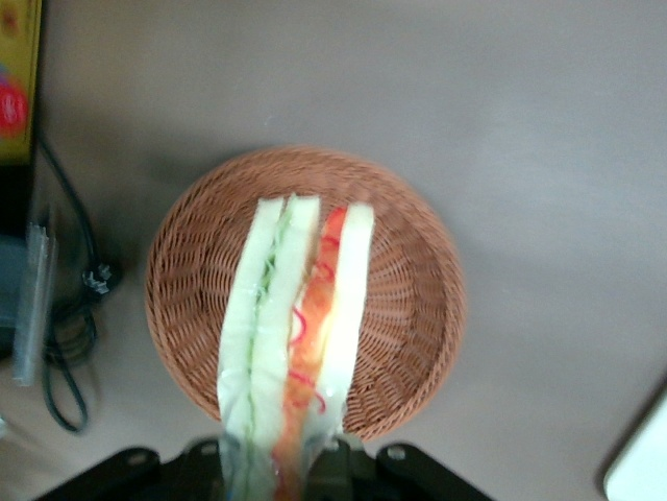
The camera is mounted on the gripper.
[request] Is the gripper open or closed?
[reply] Closed around an item
[request] Tell me if the sandwich @ 297,334 is farther away than the basket @ 406,271. Write 1 for yes and 0 for no.
[reply] 0
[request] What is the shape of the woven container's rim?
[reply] Round
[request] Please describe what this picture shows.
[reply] A robot gripper holds a wrapped item with white bread and colourful fillings above a wicker basket on a grey surface, with a black cable lying to the left.
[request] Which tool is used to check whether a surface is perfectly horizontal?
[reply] A spirit level
